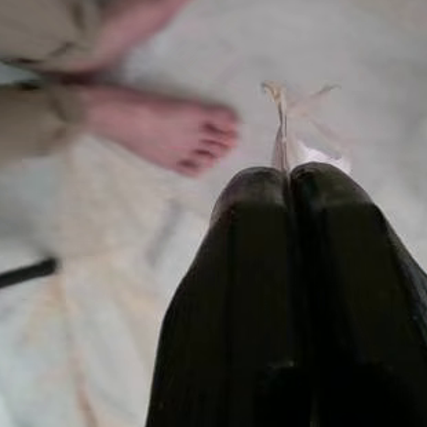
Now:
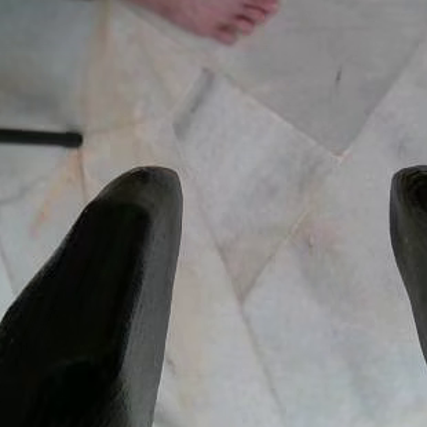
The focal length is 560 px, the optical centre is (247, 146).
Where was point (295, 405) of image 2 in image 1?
out of view
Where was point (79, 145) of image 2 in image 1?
[54, 272]
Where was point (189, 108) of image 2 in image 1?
[158, 238]
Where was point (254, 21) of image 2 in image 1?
[214, 155]
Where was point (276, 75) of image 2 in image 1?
hidden
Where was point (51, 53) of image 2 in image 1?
[21, 175]
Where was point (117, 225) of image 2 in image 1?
on the gripper
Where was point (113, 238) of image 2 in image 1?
on the gripper
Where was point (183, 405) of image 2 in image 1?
out of view
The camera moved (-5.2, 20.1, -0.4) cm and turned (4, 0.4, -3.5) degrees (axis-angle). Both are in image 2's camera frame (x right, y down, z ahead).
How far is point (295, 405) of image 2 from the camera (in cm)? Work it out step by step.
Same point in image 1: out of view, so can't triangulate
Estimated depth ≈ 62.8 cm
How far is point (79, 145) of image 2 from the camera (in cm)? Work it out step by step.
Same point in image 1: (54, 272)
Lens distortion: small
Without the rotation = (54, 272) rotated by (-4, -0.4, 3.5) degrees = (37, 302)
Disparity in y = 302 - 145 = 157 px
Pixels from centre = 302 - 146 = 156 px
Depth = (focal length · move down - pixels from centre · move ahead) / disparity = (560 · 20.1 - 156 · (-0.4)) / 157 = (11256 - (-62.4)) / 157 = 11318.4 / 157 = 72.1 cm
